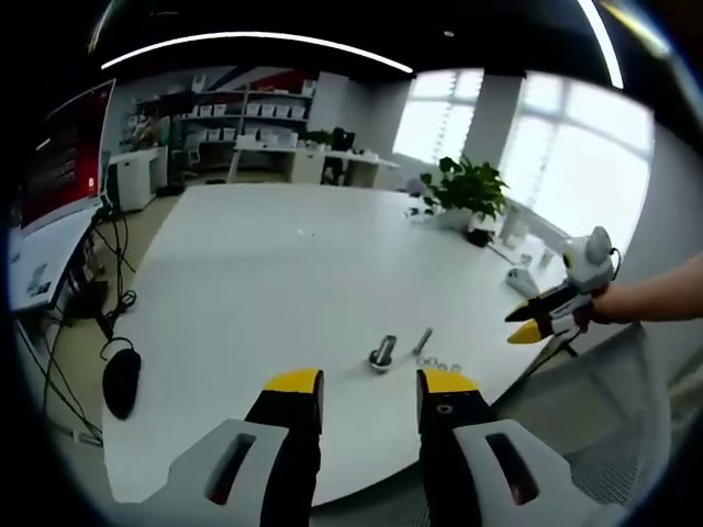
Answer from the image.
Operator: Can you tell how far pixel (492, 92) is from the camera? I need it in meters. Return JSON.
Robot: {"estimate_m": 1.94}
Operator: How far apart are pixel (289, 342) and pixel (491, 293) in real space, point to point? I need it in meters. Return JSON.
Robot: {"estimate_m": 0.56}
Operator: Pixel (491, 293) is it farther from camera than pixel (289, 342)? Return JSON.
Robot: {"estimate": true}
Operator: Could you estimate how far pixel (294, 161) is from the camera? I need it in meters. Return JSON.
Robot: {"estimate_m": 2.66}
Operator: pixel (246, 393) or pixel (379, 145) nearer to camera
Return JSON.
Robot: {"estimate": "pixel (246, 393)"}
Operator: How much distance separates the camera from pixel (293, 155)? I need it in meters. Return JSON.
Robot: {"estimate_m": 2.74}
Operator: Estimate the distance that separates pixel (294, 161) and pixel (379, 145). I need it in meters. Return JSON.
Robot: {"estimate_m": 2.33}
